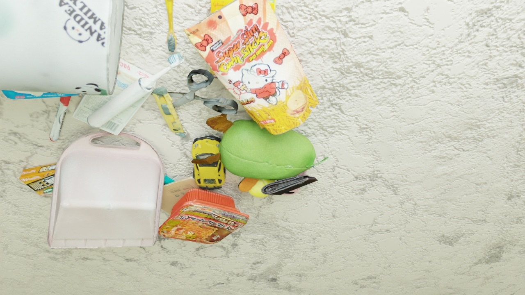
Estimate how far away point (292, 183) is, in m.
0.755
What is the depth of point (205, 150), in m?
0.765
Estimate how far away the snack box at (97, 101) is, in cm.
64.3
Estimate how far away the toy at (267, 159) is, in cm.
71.5
